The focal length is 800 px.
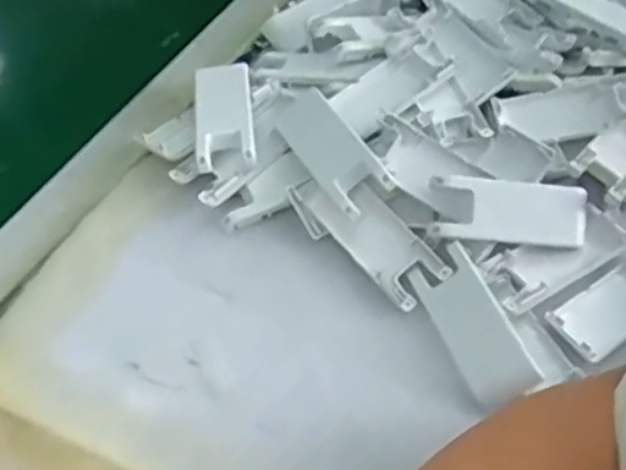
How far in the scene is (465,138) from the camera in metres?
0.53

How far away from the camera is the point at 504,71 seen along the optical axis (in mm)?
538

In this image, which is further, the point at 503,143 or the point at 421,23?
the point at 421,23

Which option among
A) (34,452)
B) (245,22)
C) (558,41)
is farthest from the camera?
(245,22)

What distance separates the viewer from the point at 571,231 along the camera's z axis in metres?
0.50

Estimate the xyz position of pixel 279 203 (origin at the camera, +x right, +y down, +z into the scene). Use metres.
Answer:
(-0.022, -0.020, 0.514)

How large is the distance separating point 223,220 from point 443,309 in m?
0.15

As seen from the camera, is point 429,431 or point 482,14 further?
point 482,14

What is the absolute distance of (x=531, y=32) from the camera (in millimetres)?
558

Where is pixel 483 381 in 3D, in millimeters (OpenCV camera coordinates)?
(98, 84, 455)

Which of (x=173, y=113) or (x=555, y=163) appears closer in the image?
(x=555, y=163)

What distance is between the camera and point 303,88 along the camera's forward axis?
54.9 cm

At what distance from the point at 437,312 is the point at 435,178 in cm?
8.3

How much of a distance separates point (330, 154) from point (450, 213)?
0.08 meters

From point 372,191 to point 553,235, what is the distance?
116 mm

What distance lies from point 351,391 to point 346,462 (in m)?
0.04

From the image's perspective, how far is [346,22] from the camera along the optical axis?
0.58 meters

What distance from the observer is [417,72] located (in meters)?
0.54

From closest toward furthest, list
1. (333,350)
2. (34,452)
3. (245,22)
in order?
(34,452) < (333,350) < (245,22)

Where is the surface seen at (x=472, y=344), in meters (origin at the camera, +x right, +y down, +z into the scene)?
(0.093, 0.063, 0.461)

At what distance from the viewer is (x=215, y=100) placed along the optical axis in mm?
537

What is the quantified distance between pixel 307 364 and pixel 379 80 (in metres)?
0.20

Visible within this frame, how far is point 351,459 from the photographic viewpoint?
1.443 feet
